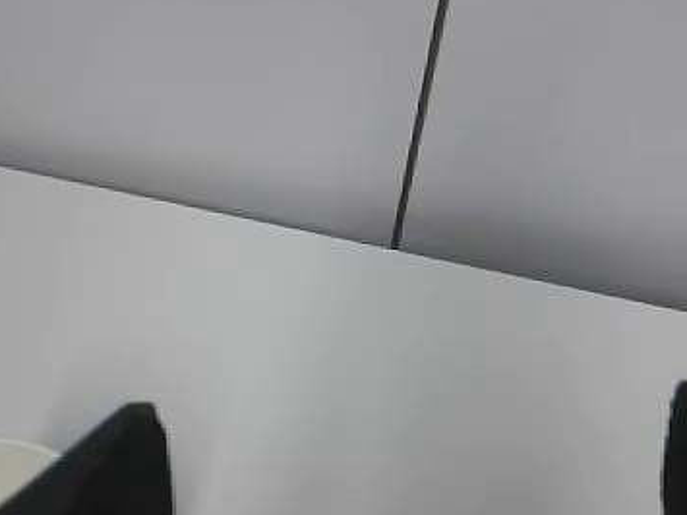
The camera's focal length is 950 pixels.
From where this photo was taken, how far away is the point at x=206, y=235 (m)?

Around 0.457 m

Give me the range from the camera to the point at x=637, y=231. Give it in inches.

Around 17.8 in

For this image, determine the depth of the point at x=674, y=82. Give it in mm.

Around 375 mm

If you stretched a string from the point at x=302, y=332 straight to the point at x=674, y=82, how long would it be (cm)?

Around 19.2 cm

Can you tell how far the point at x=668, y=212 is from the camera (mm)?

Around 438 mm

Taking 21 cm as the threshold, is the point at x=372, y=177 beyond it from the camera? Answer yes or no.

Yes

